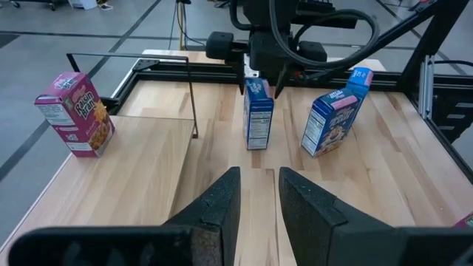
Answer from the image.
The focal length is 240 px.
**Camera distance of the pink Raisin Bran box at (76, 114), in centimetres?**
Around 34.8 cm

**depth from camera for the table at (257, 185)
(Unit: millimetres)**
Around 425 mm

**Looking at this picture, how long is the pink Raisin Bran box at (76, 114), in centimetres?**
Around 12.9 cm

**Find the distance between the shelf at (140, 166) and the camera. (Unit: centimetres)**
Around 39.5 cm

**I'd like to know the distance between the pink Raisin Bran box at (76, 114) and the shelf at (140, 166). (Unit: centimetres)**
Around 12.1 cm

